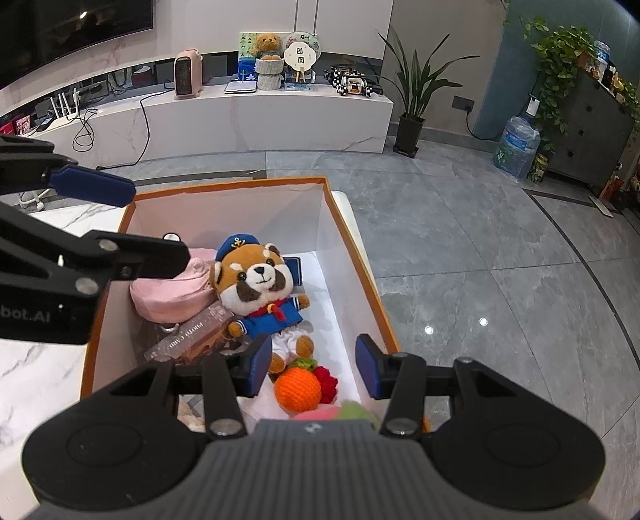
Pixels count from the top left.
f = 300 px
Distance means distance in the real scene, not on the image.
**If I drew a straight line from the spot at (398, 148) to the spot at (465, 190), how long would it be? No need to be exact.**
About 45 centimeters

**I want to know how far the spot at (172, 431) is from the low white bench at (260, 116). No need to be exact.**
About 146 centimeters

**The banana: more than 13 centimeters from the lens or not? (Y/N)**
I don't see the banana anywhere in the frame.

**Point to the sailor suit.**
(268, 321)

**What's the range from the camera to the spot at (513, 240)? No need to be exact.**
About 114 centimeters

